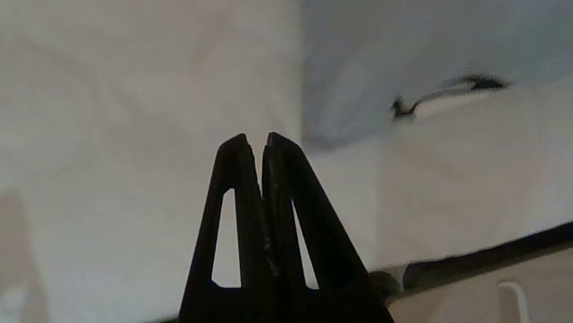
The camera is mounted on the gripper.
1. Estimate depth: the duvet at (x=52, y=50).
around 41.7 centimetres
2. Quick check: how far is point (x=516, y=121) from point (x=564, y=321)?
around 22.9 centimetres
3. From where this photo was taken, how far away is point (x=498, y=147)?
around 42.4 centimetres
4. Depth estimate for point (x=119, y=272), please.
around 42.6 centimetres
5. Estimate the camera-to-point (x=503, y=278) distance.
around 50.2 centimetres
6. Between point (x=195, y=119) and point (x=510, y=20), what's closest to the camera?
point (x=510, y=20)
